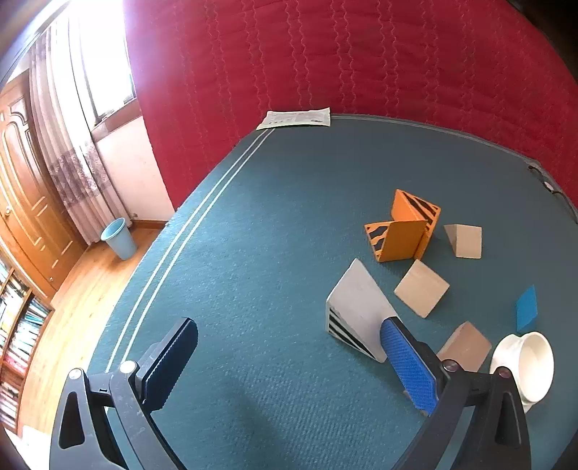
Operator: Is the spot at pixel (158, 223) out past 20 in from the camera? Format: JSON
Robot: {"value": true}
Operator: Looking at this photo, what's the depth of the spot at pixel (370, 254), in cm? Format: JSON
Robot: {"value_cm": 16.3}
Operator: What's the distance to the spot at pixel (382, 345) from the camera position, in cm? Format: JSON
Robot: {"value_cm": 10.4}
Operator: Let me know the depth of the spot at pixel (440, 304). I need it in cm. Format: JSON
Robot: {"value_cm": 12.7}
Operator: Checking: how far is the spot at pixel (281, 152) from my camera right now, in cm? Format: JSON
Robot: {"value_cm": 30.3}
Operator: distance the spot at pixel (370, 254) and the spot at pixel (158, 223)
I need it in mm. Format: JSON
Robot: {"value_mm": 1644}
